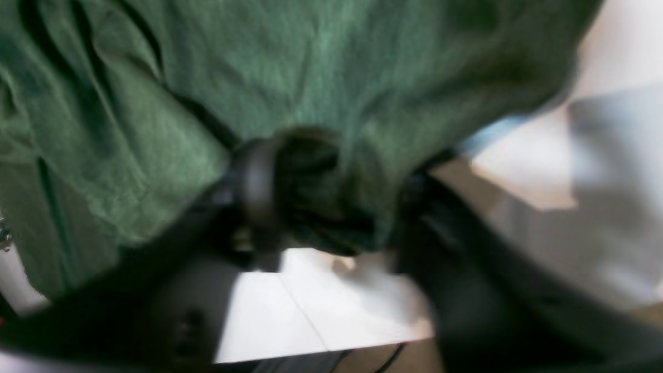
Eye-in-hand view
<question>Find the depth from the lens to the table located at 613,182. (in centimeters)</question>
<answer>8.4cm</answer>
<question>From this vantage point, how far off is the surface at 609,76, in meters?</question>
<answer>0.077m</answer>
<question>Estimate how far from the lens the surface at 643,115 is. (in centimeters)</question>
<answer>7.7cm</answer>
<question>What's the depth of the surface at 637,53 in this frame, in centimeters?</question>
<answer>7.4cm</answer>
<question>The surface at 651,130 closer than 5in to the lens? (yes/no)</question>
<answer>yes</answer>
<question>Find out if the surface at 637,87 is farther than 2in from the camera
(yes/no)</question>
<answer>yes</answer>
